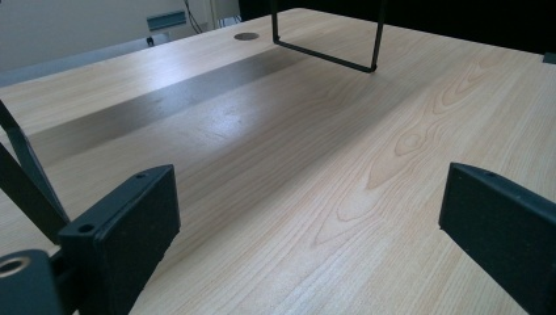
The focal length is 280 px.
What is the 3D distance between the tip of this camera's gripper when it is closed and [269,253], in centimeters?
8.9

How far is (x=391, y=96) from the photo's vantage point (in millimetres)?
358

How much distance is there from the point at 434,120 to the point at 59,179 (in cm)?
37.0

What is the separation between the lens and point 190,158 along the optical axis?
260mm

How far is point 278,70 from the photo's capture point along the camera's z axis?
0.43 meters

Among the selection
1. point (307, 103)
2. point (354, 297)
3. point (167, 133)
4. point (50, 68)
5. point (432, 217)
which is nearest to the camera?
point (354, 297)

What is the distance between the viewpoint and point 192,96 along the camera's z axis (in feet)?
1.18

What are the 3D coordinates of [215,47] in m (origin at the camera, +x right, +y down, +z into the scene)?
(-0.112, -0.200, 0.520)

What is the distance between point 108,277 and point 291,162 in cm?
20.5

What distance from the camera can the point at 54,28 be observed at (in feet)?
3.66

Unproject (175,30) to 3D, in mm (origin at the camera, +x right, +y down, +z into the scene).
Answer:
(-522, -649, 1453)

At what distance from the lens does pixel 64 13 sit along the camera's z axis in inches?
43.95

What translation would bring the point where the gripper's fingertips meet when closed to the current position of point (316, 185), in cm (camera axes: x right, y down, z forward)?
(2.2, 1.6, 11.8)

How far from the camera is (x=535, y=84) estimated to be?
0.38 m

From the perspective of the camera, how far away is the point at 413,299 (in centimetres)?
15.7

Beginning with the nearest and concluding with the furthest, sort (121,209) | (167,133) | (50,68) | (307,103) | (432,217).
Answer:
(121,209) → (432,217) → (167,133) → (307,103) → (50,68)

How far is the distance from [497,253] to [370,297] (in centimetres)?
10.0

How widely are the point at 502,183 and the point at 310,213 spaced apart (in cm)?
14.2

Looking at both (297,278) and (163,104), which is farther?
(163,104)

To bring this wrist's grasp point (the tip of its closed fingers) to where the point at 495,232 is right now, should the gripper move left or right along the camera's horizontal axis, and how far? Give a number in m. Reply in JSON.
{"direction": "right", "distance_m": 0.047}

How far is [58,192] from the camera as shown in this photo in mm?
226

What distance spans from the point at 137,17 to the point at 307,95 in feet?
4.22

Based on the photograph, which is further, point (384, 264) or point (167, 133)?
point (167, 133)

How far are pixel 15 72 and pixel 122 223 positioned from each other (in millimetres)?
1475

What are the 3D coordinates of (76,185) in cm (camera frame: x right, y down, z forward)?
(-16.5, 2.4, 23.2)

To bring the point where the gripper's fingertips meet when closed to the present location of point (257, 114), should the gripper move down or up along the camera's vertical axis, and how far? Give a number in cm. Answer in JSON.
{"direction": "up", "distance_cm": 5.5}
